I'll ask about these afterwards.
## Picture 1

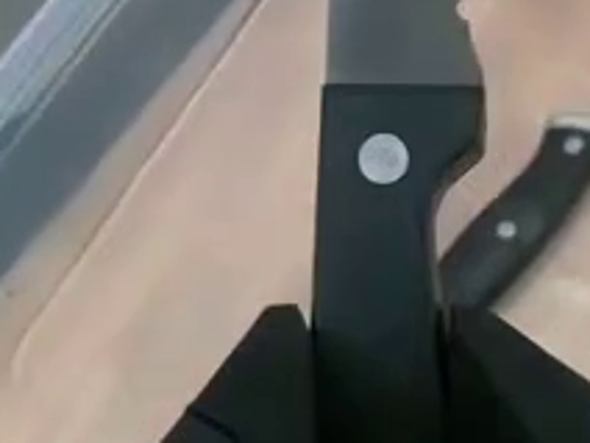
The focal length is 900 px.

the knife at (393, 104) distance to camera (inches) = 3.9
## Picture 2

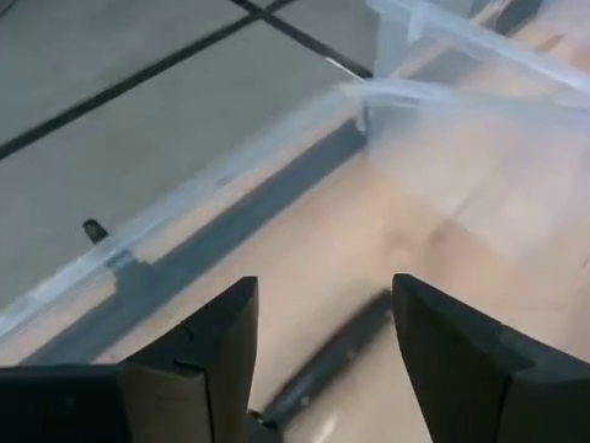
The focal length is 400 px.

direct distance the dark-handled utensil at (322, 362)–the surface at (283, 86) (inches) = 64.4
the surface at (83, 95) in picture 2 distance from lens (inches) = 68.4
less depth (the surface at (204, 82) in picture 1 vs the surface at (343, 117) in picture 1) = surface at (343, 117) in picture 1
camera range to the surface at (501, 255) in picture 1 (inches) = 11.7
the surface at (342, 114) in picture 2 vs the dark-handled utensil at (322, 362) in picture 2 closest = dark-handled utensil at (322, 362) in picture 2
